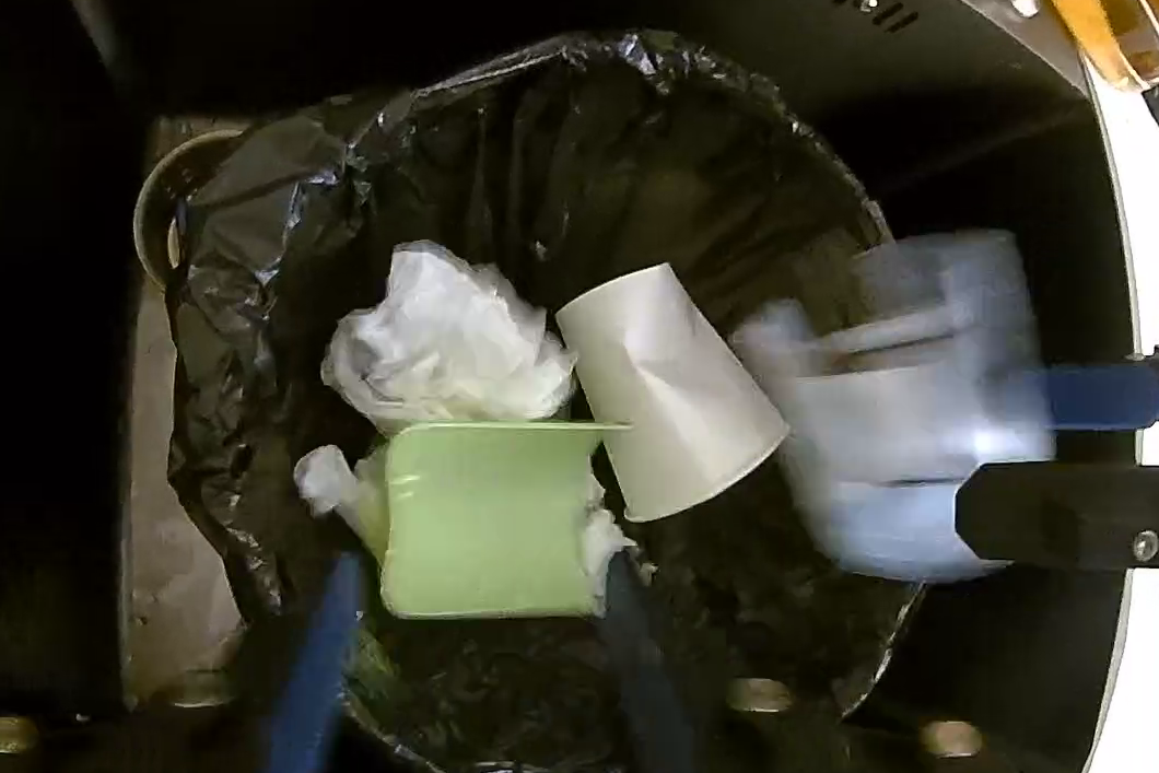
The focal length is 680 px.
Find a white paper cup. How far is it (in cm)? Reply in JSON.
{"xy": [655, 411], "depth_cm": 24.1}
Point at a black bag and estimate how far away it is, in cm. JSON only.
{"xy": [590, 127], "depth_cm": 21.2}
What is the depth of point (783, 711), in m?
0.069
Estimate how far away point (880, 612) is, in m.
0.195
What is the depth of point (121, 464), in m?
0.255
